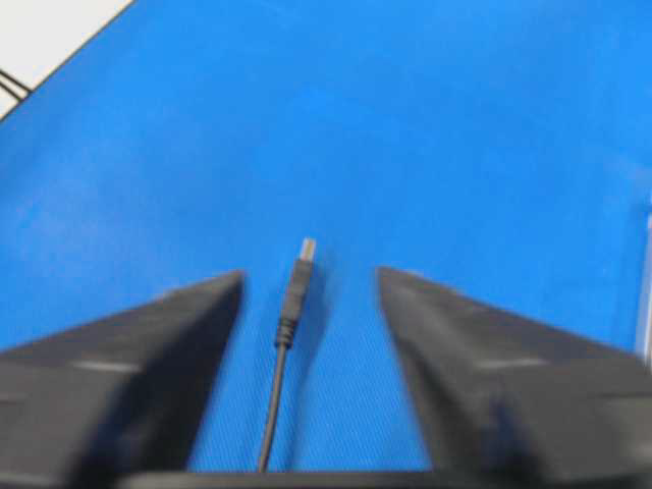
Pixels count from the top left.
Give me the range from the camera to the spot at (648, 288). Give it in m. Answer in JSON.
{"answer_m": 0.272}
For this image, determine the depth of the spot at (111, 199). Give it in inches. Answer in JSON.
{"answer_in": 10.5}
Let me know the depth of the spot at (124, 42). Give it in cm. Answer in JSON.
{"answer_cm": 32.2}
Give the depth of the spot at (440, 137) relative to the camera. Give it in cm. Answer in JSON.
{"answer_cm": 31.2}
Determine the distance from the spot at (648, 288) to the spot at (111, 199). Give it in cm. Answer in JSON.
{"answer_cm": 22.2}
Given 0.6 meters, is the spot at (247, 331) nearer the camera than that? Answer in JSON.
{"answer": true}
